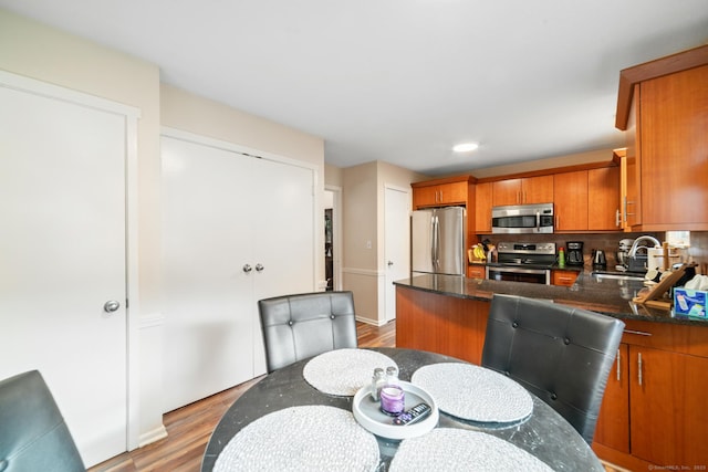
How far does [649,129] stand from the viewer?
5.13 feet

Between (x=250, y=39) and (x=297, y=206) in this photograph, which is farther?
(x=297, y=206)

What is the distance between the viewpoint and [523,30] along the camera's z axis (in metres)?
1.50

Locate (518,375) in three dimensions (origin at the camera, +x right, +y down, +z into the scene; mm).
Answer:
(698, 592, 1194)

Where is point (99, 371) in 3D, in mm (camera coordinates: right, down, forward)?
(-1417, 756, 1563)

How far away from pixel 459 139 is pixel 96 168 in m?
3.15

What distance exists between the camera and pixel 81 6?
52.5 inches

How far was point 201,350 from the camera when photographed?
7.15ft

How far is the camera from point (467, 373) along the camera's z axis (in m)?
1.10

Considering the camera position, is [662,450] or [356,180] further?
[356,180]

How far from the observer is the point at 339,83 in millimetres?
2020

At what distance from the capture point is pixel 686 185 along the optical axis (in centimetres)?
147

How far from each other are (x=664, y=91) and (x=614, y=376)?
1.54 m

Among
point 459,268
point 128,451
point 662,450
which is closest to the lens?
point 662,450

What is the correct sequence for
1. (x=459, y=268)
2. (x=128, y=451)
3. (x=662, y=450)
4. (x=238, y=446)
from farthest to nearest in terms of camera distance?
(x=459, y=268) → (x=128, y=451) → (x=662, y=450) → (x=238, y=446)

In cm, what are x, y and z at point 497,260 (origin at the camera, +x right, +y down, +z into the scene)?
(217, 37, 427)

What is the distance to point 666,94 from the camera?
1.51 m

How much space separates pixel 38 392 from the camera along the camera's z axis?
0.68 metres

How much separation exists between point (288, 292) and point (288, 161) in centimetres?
127

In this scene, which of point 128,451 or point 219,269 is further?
point 219,269

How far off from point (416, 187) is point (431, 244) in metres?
0.99

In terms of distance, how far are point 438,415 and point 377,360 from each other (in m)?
0.40

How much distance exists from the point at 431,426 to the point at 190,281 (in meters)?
1.99
